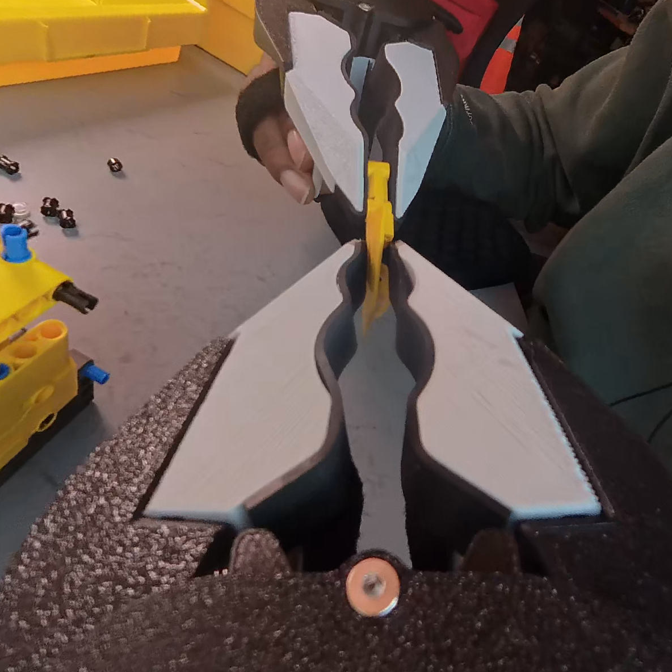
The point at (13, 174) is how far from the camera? 262 millimetres
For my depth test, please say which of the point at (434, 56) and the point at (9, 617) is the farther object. the point at (434, 56)
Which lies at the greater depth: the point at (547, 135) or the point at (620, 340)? the point at (547, 135)
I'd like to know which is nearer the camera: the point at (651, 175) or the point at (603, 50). the point at (651, 175)
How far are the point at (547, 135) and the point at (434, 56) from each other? 230 millimetres
